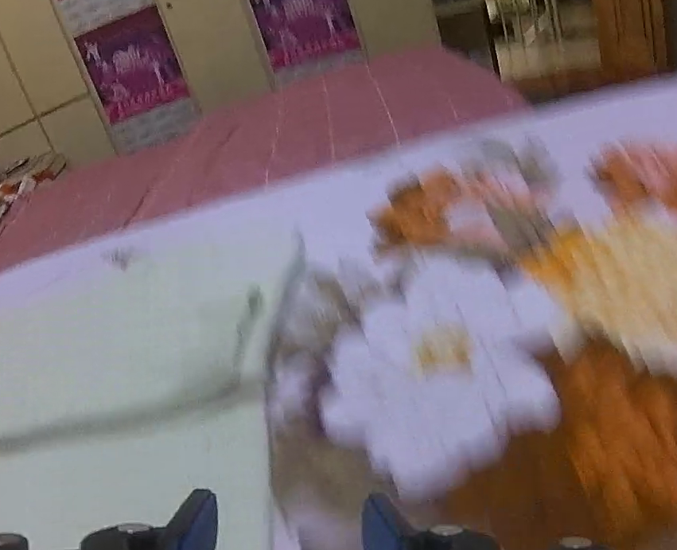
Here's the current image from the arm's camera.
how far behind pixel x=35, y=235, depth-wise, is pixel x=82, y=141? (Unit: meters)
0.89 m

Please report the distance between the lens and pixel x=613, y=79. (Unit: meters)
2.91 m

how far away is pixel x=77, y=392 from the camera in this shot
(Unit: meters)
0.33 m

From the camera, how far is pixel x=58, y=312? (Unit: meters)
0.42 m

Estimate the distance from the camera to pixel x=294, y=384. (Unit: meters)
0.29 m

Work out how far pixel x=204, y=45 is from the camera's viewpoint. (Unit: meters)
2.34 m

